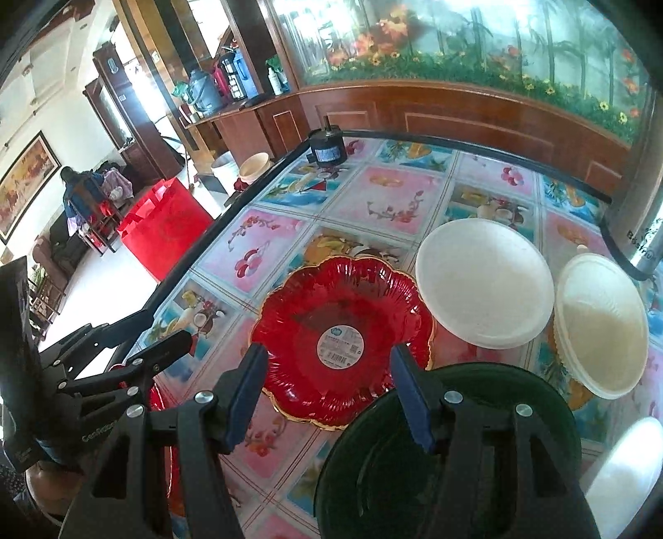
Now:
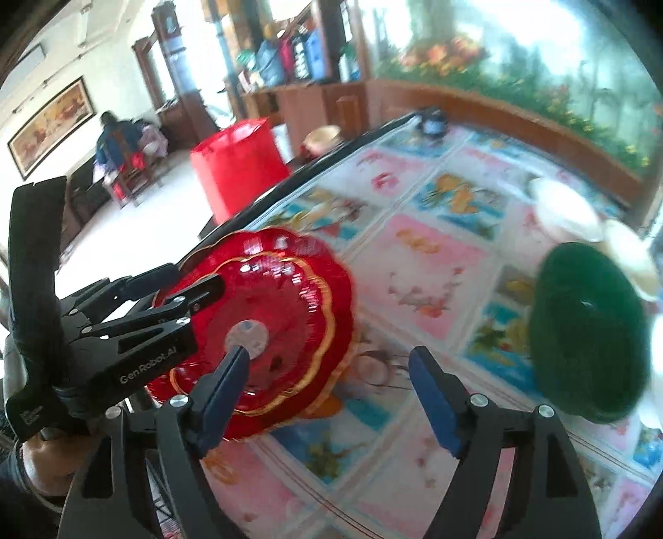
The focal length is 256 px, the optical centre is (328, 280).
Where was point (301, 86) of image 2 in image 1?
[235, 110]
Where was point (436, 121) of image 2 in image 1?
[326, 149]
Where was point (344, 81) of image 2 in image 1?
[276, 95]
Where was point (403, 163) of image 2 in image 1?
[276, 227]
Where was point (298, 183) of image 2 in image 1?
[179, 276]
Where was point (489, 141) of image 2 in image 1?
[405, 149]
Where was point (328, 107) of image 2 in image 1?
[265, 127]
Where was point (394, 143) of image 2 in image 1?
[280, 191]
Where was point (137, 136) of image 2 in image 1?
[99, 185]
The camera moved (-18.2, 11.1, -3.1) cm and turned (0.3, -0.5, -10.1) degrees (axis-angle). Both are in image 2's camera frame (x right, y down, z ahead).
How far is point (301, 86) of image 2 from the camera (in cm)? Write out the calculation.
Same point in image 1: (235, 110)
Lens distortion: too large to triangulate
Estimated depth ~ 116.3 cm
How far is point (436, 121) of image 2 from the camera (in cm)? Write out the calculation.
Same point in image 1: (326, 149)
Lens distortion: too large to triangulate
Estimated depth ~ 42.0 cm
